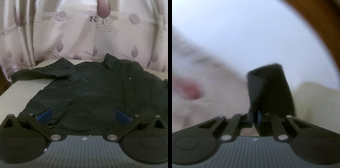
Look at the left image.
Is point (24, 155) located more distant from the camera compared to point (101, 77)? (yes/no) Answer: no
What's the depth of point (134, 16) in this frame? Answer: ~445 millimeters
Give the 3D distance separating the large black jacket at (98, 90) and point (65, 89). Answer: ~123 millimeters
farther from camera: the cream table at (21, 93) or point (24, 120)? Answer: the cream table at (21, 93)
